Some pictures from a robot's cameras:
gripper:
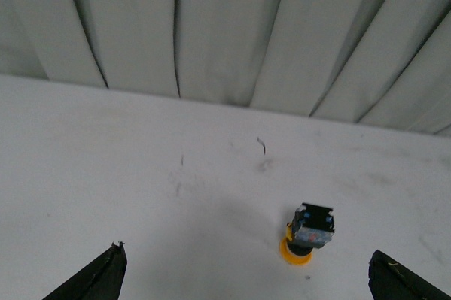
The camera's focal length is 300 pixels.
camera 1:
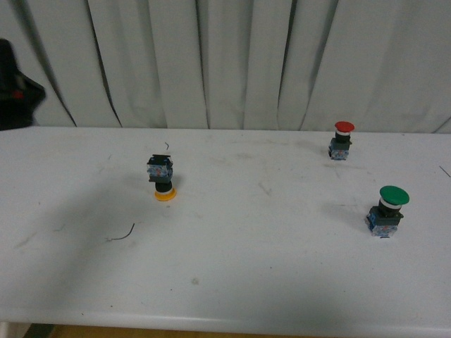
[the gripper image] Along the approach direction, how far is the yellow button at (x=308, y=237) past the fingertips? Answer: Approx. 152mm.
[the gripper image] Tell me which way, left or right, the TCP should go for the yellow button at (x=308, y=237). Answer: Right.
